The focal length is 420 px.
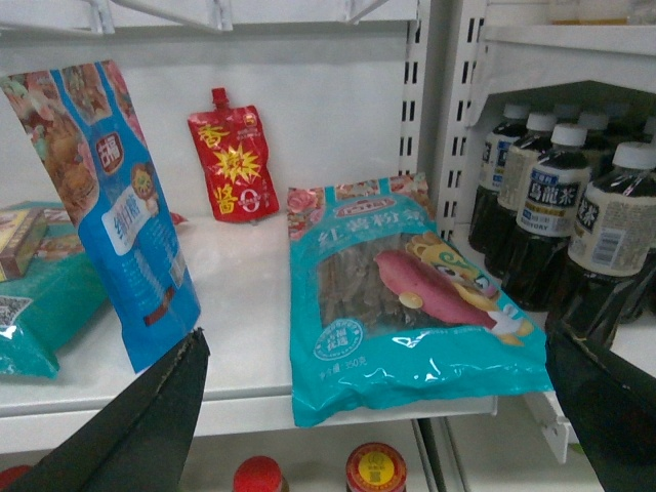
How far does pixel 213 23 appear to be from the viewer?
0.462 m

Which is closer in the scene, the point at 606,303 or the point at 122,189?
the point at 122,189

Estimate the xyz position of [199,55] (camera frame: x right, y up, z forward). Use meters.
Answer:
(-0.168, 0.247, 0.504)

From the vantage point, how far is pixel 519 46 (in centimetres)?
41.8

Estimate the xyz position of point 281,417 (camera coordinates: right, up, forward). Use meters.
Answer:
(-0.042, -0.124, 0.317)

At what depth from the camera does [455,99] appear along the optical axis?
560 millimetres

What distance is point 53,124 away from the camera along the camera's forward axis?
24.6 centimetres

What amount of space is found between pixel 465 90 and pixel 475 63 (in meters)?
0.035

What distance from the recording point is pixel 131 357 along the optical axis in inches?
12.95

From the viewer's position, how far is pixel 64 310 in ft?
1.143

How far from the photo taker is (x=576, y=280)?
1.280 feet

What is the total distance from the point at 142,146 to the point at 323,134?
0.902 feet

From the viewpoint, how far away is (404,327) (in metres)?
0.320

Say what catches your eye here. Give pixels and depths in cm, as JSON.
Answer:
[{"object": "blue bag", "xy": [124, 215], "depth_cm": 30.3}, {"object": "snack shelf", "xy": [247, 297], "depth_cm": 42.8}, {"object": "red pouch", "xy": [234, 169], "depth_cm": 56.0}, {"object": "teal snack bag", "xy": [400, 297], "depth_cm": 34.7}]

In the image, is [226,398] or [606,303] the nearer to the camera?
[226,398]

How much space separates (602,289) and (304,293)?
0.900 ft

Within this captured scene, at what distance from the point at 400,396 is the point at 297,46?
0.433 m

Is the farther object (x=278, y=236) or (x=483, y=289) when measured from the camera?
(x=278, y=236)
